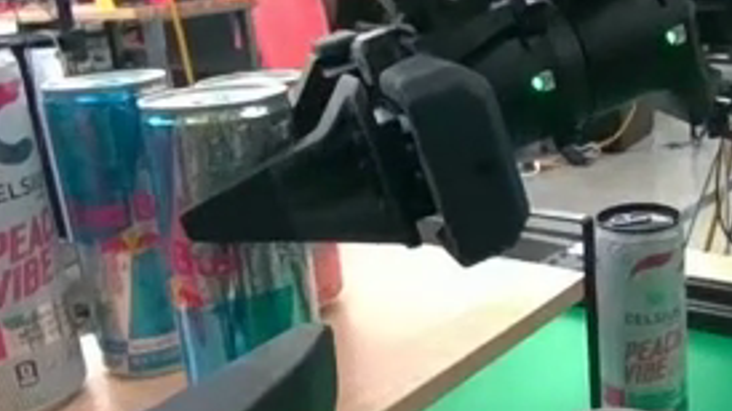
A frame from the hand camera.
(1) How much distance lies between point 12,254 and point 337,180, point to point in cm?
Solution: 15.3 cm
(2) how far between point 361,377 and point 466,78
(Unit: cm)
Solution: 18.2 cm
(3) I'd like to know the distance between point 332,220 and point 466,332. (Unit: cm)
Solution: 14.2 cm
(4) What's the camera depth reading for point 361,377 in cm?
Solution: 39.1 cm
